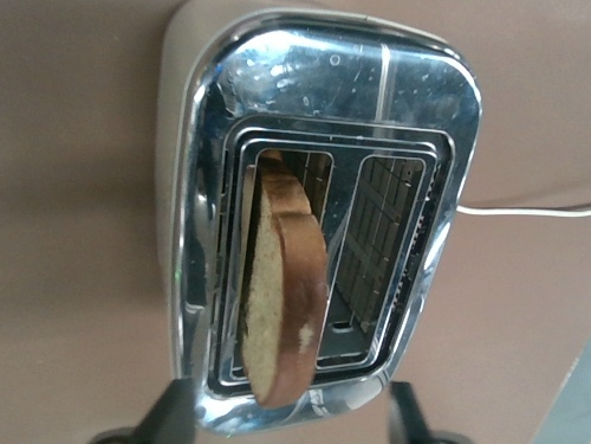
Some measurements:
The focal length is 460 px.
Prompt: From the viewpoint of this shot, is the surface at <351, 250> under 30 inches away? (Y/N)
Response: Y.

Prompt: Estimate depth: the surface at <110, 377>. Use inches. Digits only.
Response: 18.3

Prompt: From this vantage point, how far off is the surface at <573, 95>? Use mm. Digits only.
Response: 472

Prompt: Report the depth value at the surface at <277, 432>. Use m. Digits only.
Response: 0.588

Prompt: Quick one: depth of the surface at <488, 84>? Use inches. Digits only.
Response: 17.2

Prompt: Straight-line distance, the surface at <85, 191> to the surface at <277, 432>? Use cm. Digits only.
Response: 39.3

